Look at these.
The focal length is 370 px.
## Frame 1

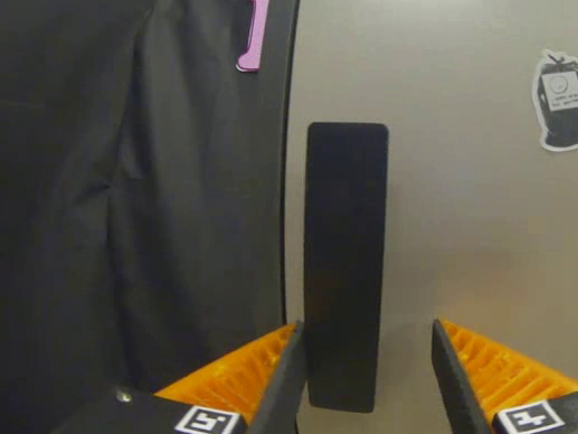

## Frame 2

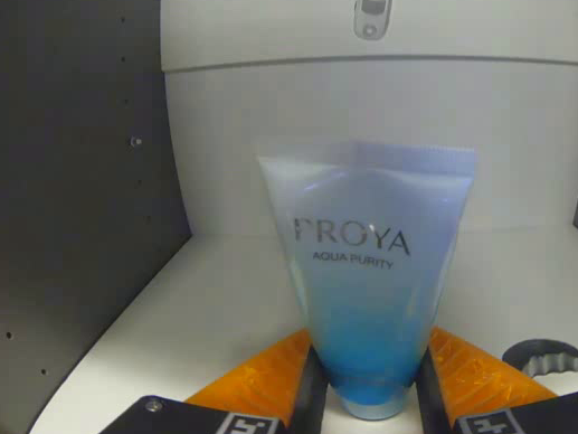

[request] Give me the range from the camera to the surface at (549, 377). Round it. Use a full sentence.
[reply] The camera sees the surface at (549, 377) at a depth of 0.13 m.
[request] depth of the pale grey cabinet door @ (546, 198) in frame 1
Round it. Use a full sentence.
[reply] From where the picture was taken, the pale grey cabinet door @ (546, 198) in frame 1 is about 0.13 m away.
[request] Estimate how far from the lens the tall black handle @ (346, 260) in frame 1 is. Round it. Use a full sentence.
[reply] Relative to the camera, the tall black handle @ (346, 260) in frame 1 sits at a depth of 0.13 m.
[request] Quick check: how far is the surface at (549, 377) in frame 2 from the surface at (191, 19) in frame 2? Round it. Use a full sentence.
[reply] The segment joining the surface at (549, 377) in frame 2 and the surface at (191, 19) in frame 2 has a length of 0.34 m.
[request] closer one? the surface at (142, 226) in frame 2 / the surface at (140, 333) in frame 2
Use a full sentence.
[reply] From the camera's viewpoint, the closer of the surface at (142, 226) in frame 2 and the surface at (140, 333) in frame 2 is the surface at (140, 333) in frame 2.
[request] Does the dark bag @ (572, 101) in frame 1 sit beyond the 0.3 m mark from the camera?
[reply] No
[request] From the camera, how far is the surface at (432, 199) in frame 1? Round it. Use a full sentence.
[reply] The surface at (432, 199) in frame 1 sits 0.15 m from the camera.
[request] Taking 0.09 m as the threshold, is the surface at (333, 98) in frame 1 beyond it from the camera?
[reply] Yes
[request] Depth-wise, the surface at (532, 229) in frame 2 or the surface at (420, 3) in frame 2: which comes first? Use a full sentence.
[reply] Measured from the camera, the closer of the surface at (532, 229) in frame 2 and the surface at (420, 3) in frame 2 is the surface at (420, 3) in frame 2.
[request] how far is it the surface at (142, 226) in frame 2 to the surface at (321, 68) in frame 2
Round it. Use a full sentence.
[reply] Measured point to point, the surface at (142, 226) in frame 2 and the surface at (321, 68) in frame 2 are 0.18 m apart.
